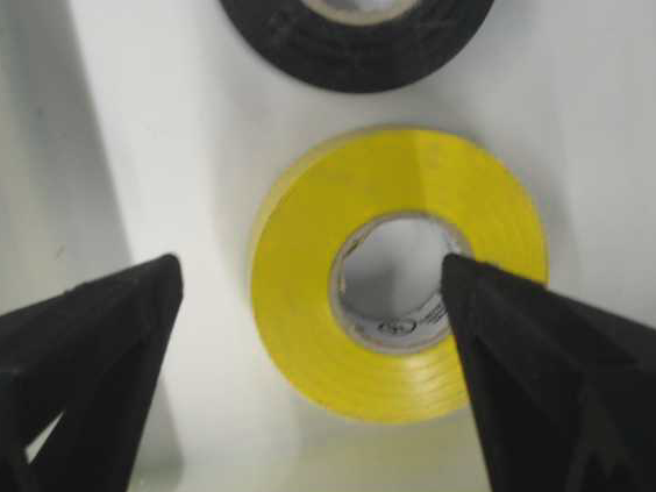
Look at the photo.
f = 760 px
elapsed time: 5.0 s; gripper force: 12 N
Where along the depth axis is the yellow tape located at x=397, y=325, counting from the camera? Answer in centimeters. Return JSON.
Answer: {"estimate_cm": 19.9}
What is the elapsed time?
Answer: 5.0 s
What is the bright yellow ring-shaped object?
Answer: A roll of tape
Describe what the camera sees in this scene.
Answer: A roll of yellow tape lies on a pale surface, with part of a black roll visible at the top edge. Two dark gripper fingers reach in from the left and right sides, and the right one overlaps the yellow roll.
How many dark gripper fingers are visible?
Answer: There are two gripper fingers.
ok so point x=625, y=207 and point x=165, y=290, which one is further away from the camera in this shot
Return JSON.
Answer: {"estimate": "point x=625, y=207"}
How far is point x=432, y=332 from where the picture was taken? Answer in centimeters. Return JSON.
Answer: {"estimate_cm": 19.2}
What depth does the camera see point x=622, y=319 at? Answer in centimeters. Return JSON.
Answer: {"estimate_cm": 11.0}
